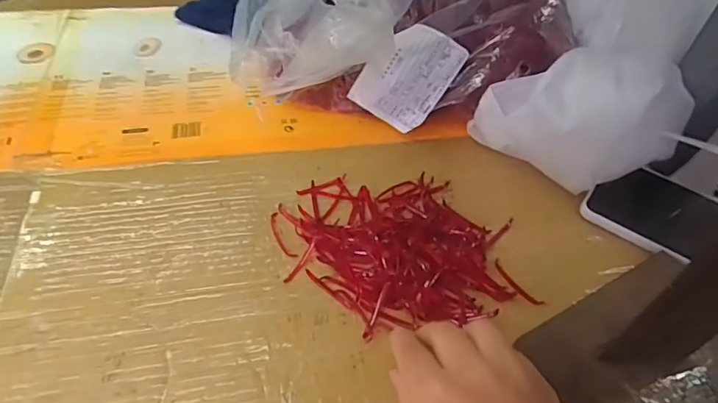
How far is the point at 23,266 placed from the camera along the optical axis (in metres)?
0.334

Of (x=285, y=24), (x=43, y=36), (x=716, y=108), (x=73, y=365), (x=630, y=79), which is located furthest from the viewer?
(x=43, y=36)

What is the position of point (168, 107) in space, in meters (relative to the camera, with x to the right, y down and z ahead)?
(-0.180, -0.090, 0.451)

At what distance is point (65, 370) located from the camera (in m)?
0.290

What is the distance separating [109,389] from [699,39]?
495 mm

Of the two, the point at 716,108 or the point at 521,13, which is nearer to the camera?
the point at 716,108

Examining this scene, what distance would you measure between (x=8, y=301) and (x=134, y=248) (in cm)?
8.3

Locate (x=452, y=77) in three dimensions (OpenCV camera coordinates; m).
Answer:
(0.084, -0.111, 0.426)

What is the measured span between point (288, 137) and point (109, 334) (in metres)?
0.219

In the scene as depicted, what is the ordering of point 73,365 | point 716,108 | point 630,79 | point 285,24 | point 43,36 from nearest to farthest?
point 73,365, point 630,79, point 716,108, point 285,24, point 43,36

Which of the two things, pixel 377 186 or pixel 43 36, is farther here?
pixel 43 36

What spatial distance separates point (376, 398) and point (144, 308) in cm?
16.5

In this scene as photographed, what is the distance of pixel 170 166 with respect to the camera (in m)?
0.404

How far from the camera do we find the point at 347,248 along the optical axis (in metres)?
0.351

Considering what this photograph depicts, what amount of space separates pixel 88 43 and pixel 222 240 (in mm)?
314

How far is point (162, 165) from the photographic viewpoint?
40.4 centimetres

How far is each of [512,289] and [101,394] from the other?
275mm

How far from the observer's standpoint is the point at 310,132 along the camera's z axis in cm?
44.6

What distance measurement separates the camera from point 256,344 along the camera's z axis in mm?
308

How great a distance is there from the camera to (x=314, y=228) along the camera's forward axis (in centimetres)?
36.4

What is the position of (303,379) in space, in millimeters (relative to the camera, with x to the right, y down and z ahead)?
(-35, 111, 296)

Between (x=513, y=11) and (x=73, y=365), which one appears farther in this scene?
(x=513, y=11)

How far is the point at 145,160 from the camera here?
407 mm
